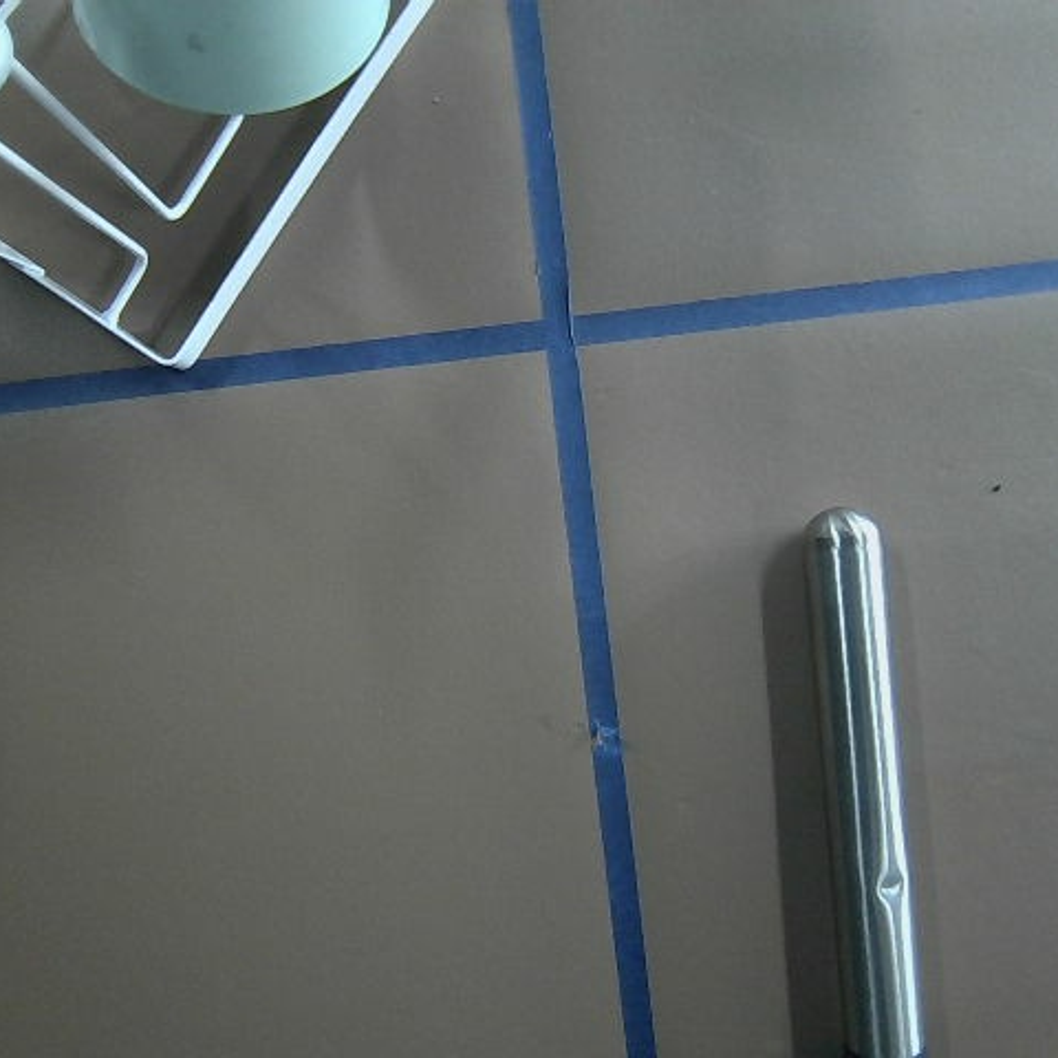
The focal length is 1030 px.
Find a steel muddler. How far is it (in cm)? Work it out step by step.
Location: (856, 792)
Endpoints: (826, 787), (901, 781)
Apparent span = √((901 − 826)² + (787 − 781)²) = 75 px
Physical span ≈ 2.3 cm
Depth = focal length × physical span ÷ apparent span = 1030 × 2.3 ÷ 75 = 31.6 cm
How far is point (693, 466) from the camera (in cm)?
33.7
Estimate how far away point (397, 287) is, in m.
0.34
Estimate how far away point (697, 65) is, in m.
0.33
